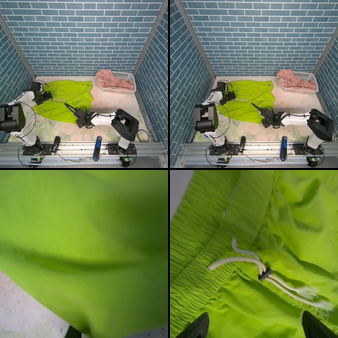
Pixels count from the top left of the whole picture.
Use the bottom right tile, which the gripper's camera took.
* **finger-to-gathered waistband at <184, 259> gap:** 10.8 cm.
